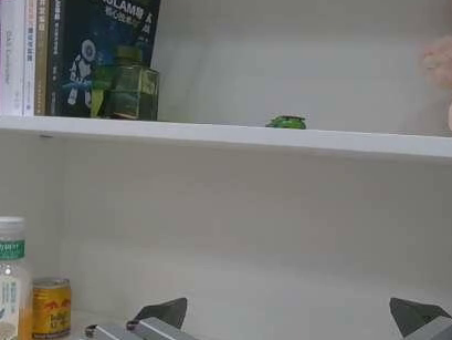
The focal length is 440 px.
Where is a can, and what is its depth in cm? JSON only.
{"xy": [52, 307], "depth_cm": 67.3}
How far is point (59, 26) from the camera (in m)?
0.583
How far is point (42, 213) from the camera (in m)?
0.783
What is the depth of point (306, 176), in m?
0.682
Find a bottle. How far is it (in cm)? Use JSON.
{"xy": [6, 290], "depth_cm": 59.0}
